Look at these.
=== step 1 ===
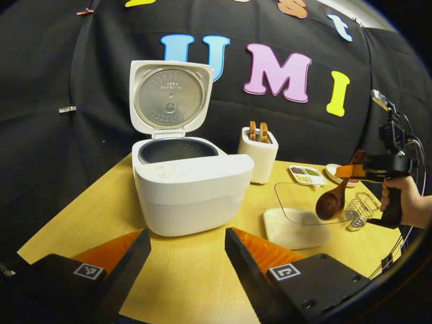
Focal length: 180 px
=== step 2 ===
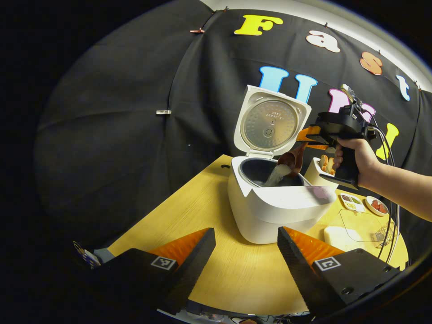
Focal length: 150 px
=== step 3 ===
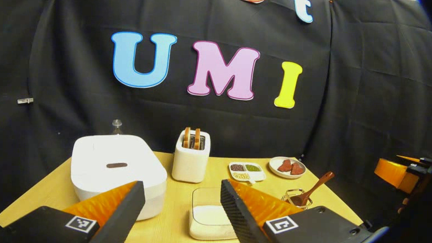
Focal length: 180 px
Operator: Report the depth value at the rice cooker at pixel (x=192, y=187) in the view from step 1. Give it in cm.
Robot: 26.0cm
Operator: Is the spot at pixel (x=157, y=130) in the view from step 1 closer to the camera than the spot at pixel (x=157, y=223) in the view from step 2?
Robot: no
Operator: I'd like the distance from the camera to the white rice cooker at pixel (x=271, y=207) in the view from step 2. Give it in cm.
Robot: 21.8cm
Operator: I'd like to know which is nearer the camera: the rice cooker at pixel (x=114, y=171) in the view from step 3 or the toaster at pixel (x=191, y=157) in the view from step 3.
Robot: the rice cooker
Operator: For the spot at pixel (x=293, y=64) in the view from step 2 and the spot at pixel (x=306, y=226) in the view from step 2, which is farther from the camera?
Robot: the spot at pixel (x=293, y=64) in the view from step 2
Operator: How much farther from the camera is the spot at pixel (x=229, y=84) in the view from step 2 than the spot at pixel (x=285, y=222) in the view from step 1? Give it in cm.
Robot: 28.6cm
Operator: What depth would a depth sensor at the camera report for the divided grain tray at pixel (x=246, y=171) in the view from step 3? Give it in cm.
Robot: 75.1cm
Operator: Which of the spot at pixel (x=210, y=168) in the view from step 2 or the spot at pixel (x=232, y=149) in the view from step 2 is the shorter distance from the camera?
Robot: the spot at pixel (x=210, y=168) in the view from step 2
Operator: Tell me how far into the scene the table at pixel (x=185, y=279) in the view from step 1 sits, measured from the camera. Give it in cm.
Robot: 23.9cm
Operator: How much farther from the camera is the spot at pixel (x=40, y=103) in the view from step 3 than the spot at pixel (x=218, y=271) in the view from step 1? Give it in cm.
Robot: 32.0cm
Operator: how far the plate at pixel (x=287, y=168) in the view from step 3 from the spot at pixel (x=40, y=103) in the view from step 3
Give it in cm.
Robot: 135.9cm
